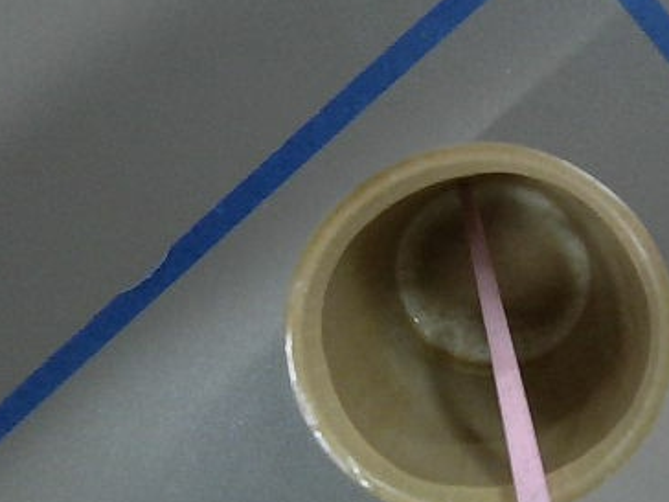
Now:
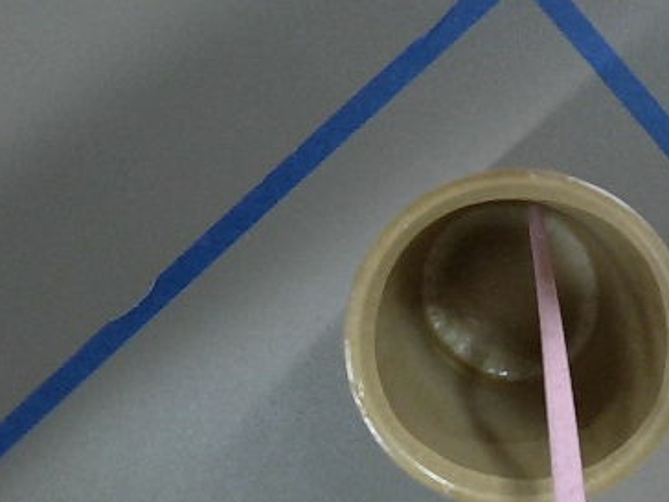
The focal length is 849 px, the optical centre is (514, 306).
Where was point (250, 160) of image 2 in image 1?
[270, 123]
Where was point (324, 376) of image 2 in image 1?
hidden
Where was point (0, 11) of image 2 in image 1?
out of view
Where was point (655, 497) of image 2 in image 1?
out of view
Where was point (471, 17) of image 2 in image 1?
out of view
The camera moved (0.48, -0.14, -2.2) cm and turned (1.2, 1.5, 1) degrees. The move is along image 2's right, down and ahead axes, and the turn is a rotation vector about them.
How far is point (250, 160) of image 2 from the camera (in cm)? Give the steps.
In image 1: (270, 123)
Lens distortion: small
Corrected for the turn = (270, 123) rotated by (-1.2, -1.5, -1) degrees = (244, 145)
Disparity in y = 145 - 160 = -15 px
Pixels from centre = 145 - 306 = -161 px
Depth = (focal length · move down - pixels from centre · move ahead) / disparity = (849 · (-0.14) - (-161) · (-2.2)) / (-15) = (-118.86 - 354.2) / (-15) = -473.06 / (-15) = 31.5 cm
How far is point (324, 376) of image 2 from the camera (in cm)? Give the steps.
In image 1: hidden, so can't triangulate
Depth ≈ 32.7 cm
